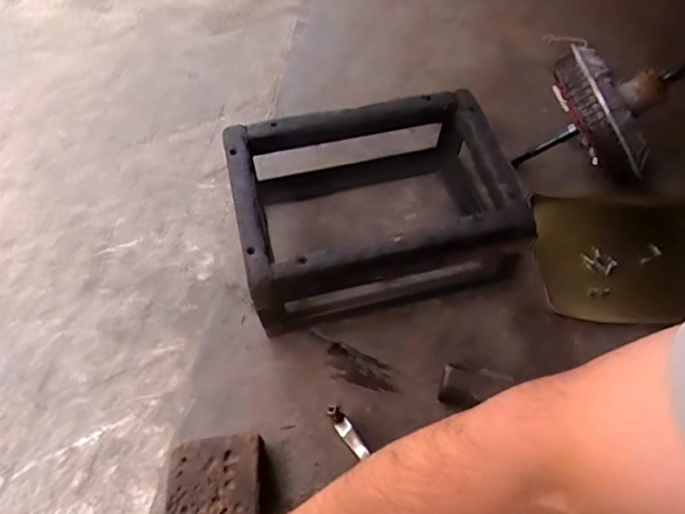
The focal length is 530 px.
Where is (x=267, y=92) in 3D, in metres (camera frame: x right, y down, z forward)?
(-0.144, -0.315, 1.020)

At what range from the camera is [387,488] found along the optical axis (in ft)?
1.046

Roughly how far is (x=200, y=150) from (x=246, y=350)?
0.423 meters

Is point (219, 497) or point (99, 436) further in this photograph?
point (99, 436)

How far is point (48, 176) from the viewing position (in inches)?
38.48

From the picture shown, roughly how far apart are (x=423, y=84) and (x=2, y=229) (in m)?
0.829

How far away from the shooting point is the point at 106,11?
138.2cm

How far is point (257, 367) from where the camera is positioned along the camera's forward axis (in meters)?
0.701

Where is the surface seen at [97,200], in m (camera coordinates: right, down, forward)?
(-0.426, -0.099, 0.925)

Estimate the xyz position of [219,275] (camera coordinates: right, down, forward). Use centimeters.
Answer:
(-18.4, 2.7, 79.6)

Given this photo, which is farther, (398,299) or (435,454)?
(398,299)

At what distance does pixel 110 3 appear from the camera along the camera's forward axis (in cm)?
141.0

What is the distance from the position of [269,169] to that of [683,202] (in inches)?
27.19

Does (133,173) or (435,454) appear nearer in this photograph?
(435,454)

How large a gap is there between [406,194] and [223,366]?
404mm

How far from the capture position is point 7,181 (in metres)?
1.005

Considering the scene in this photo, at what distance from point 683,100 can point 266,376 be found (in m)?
0.866

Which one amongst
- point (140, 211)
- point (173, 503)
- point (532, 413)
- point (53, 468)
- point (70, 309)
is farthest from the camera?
point (140, 211)

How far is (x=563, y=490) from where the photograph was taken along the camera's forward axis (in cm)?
28.2

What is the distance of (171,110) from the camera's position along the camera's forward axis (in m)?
1.046

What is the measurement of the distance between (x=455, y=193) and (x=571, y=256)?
210mm

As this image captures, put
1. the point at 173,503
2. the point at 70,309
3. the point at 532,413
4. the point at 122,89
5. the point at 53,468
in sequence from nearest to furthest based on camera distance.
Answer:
the point at 532,413 < the point at 173,503 < the point at 53,468 < the point at 70,309 < the point at 122,89

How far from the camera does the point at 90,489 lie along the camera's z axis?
645 millimetres
